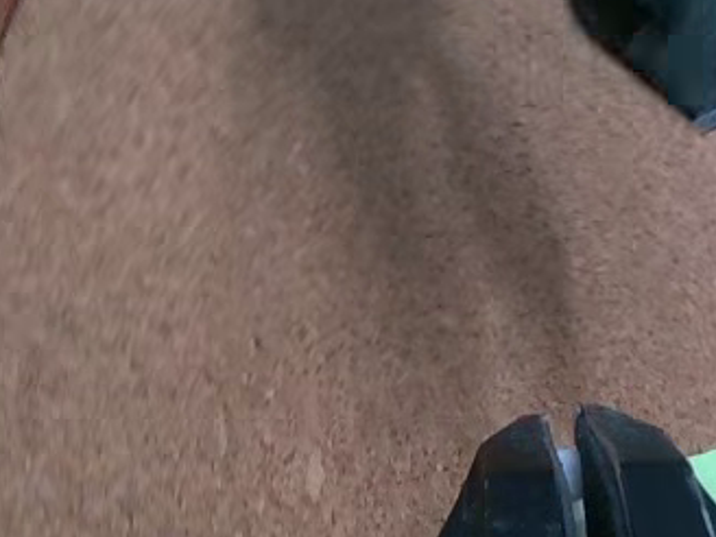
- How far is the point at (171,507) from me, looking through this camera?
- 14.4 cm
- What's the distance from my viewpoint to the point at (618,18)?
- 12.0 cm
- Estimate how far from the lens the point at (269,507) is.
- 14.9 cm
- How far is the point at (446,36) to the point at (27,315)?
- 13.6 cm
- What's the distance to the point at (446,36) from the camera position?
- 23.9 cm
